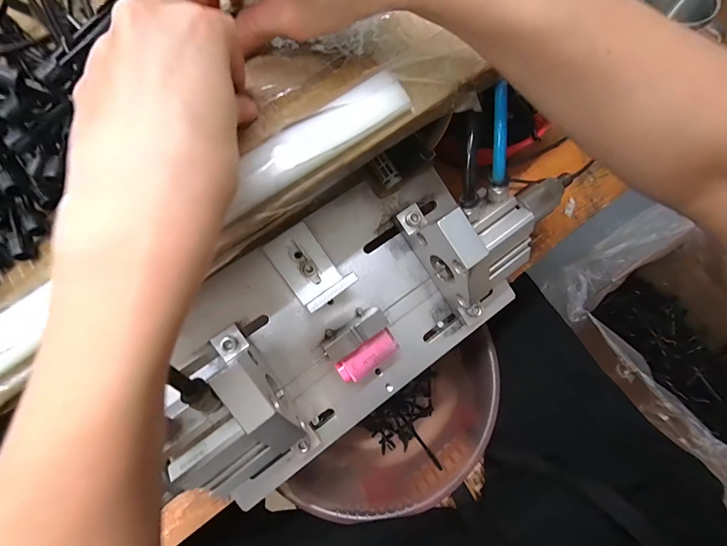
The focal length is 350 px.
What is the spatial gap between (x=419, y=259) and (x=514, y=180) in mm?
142

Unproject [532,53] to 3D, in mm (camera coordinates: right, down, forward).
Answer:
(84, -109, 171)

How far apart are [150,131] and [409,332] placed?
22.7 cm

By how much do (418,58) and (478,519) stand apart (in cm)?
43.9

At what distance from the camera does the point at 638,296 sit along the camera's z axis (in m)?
0.85

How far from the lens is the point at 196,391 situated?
193 millimetres

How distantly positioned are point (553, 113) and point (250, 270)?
0.741 feet

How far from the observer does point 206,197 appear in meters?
0.12

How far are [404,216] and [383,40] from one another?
0.392 ft

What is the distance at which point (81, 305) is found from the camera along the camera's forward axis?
11.0cm

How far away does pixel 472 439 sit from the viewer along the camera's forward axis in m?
0.49

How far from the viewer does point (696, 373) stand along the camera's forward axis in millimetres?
768

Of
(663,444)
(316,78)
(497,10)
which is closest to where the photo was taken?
(497,10)

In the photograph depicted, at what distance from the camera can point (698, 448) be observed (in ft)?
1.71

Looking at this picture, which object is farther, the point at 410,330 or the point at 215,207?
the point at 410,330

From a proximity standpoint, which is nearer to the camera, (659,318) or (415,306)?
(415,306)

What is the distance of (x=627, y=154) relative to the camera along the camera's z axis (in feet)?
0.65

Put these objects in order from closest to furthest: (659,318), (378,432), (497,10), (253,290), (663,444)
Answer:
(497,10) < (253,290) < (663,444) < (378,432) < (659,318)

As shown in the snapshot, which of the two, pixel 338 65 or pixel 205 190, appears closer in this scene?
pixel 205 190

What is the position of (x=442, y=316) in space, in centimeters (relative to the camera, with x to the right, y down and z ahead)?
(6.7, 3.7, 29.1)

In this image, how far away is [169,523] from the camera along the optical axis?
26.7 cm

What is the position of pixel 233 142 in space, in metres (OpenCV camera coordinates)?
(-0.051, -0.051, 0.135)

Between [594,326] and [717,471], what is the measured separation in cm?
25.4
